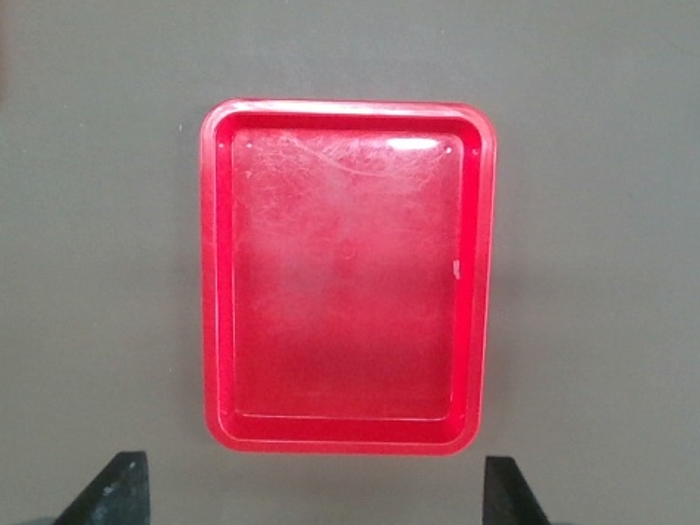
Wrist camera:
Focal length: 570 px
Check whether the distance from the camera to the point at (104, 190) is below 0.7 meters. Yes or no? yes
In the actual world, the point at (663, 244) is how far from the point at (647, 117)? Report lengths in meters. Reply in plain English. The direct distance between the point at (663, 244) and the point at (647, 117) works out to 0.124 meters.
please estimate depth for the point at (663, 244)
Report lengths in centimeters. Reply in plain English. The camera sees the point at (663, 244) at a depth of 55.1 centimeters.
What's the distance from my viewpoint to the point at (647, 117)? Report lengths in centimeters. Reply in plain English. Along the camera's viewing axis, the point at (647, 117) is 53.2 centimeters out.
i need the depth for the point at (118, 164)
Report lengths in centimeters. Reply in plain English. From where the picture was taken, the point at (118, 164) is about 54.7 centimeters away.
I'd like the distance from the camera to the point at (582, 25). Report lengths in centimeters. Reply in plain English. From the lens, the point at (582, 25) is about 52.1 centimeters away.
